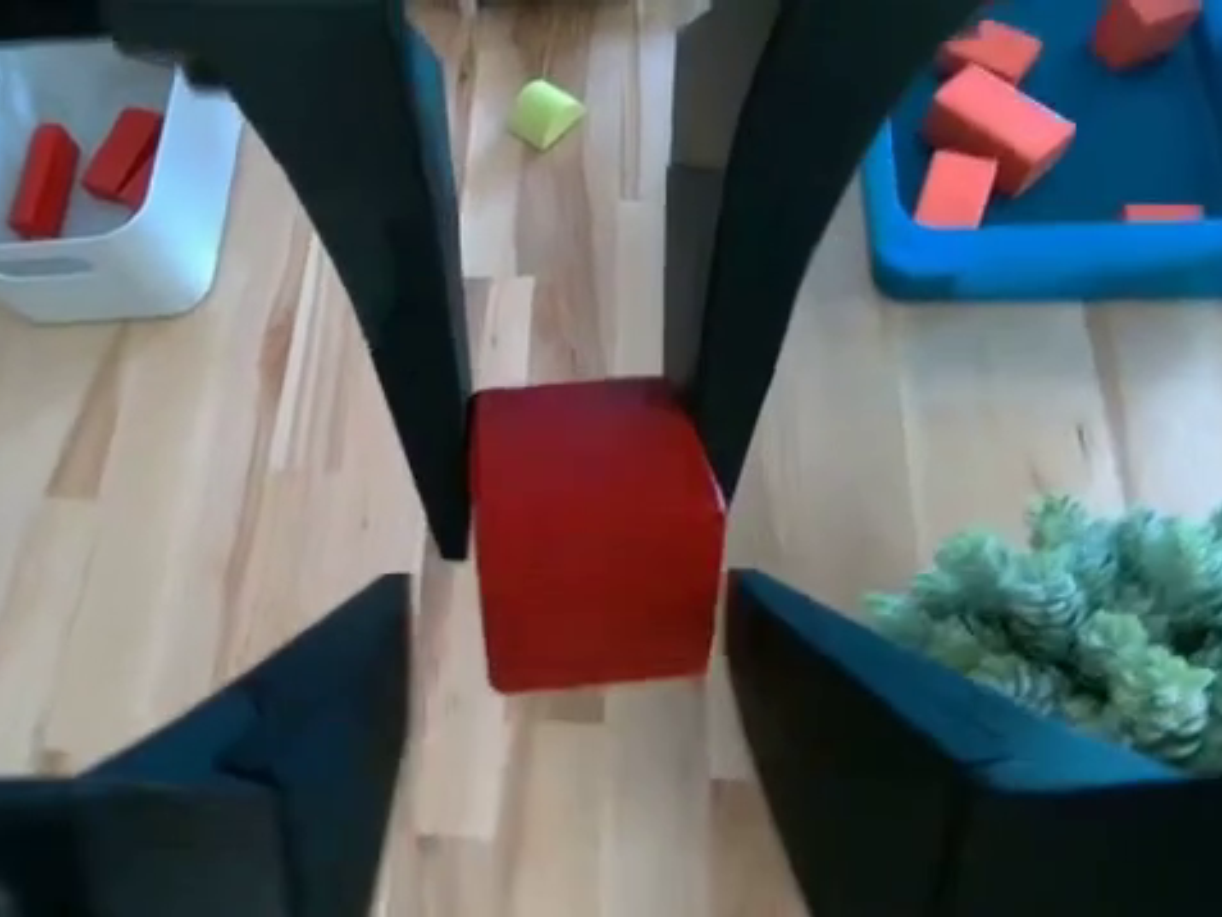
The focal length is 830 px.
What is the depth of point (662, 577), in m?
0.102
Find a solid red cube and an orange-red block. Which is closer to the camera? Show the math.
Solid red cube: at (126, 152), depth ≈ 50.9 cm
Orange-red block: at (593, 482), depth ≈ 10.1 cm
Comparison: 10.1 < 50.9
Answer: orange-red block
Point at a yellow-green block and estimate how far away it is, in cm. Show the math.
Pixel: (546, 113)
Opposite edges: (518, 137), (562, 93)
Apparent size = √((562 - 518)² + (137 - 93)²) = 62 px
True size ≈ 3.4 cm
Depth = focal length · true size / apparent size = 830 · 3.4 / 62 = 45.5 cm
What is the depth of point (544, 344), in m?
0.434
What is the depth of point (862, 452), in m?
0.386
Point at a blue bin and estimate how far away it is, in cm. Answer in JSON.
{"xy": [1189, 124], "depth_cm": 42.0}
